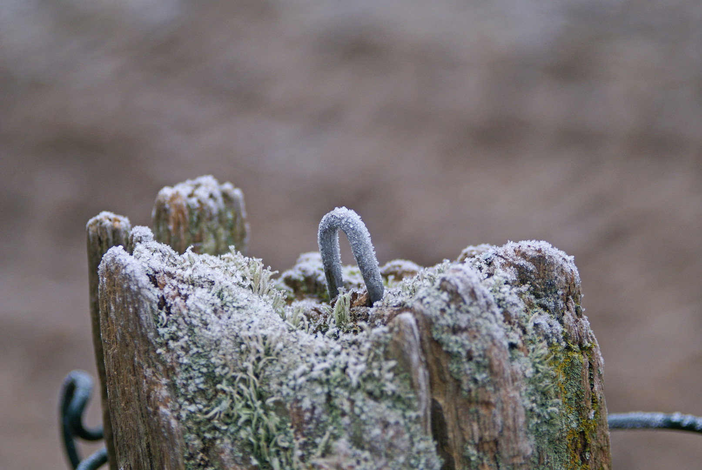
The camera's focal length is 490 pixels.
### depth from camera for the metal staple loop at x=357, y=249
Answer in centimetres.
10

